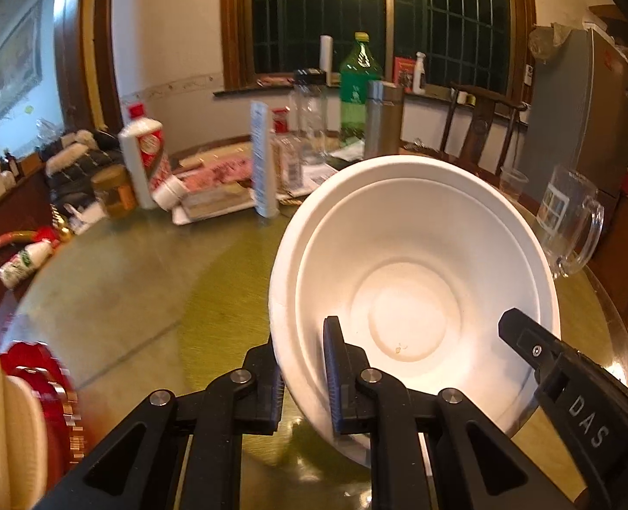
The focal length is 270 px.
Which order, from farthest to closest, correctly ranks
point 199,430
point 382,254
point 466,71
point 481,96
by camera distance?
point 466,71 → point 481,96 → point 382,254 → point 199,430

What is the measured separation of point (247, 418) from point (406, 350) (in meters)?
0.106

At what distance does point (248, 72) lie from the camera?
1.317 meters

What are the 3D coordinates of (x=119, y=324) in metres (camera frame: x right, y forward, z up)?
(-0.228, 0.246, -0.082)

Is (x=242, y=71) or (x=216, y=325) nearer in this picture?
(x=216, y=325)

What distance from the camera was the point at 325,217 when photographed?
4.93 inches

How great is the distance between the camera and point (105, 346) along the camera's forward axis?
8.66 inches

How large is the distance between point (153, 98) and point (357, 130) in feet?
5.023

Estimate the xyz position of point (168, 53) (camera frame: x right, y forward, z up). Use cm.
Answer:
(-88.7, 111.2, 125.8)

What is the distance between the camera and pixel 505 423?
0.282 ft

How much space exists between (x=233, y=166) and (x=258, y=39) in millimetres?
1409

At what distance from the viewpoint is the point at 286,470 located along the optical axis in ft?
0.494

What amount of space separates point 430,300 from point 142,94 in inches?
78.37

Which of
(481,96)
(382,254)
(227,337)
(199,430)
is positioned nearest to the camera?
(199,430)

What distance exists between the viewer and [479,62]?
1168mm

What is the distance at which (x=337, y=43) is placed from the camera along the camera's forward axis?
48.80 inches

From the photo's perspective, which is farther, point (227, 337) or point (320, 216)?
point (227, 337)

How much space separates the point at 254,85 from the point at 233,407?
1652 mm

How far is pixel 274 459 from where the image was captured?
14.8cm

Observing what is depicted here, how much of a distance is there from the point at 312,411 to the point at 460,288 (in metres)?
0.124

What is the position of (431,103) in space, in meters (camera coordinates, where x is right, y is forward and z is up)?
(0.677, 1.248, 0.864)

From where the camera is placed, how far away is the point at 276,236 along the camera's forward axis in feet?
1.128

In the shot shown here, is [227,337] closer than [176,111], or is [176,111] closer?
[227,337]
